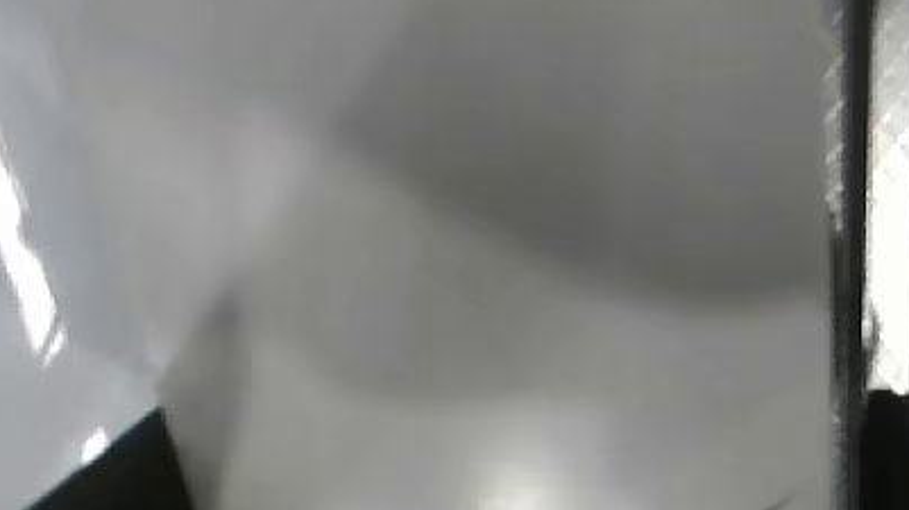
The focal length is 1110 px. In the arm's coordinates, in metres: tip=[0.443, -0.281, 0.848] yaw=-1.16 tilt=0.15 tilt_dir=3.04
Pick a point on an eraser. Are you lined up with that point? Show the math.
Eraser: at (499, 370)
Where the gripper would land: (536, 468)
Error right in the picture ≈ -0.002 m
Error up in the picture ≈ 0.026 m
Picture right, in the arm's axes = (cos(yaw), sin(yaw)) = (cos(-1.16), sin(-1.16)) = (0.399, -0.917)
Picture up, in the arm's axes = (-sin(yaw), cos(yaw)) = (0.917, 0.399)
Move = error right × picture right + error up × picture up = -0.002 × (0.399, -0.917) + 0.026 × (0.917, 0.399) = (0.023, 0.012) m
Target = tip + move = (0.443, -0.281) + (0.023, 0.012) = (0.466, -0.269) m
Length of the move = √(0.023² + 0.012²) = 0.026 m
Lined up (within 0.02 m)? 0.026 ≥ 0.02, so no
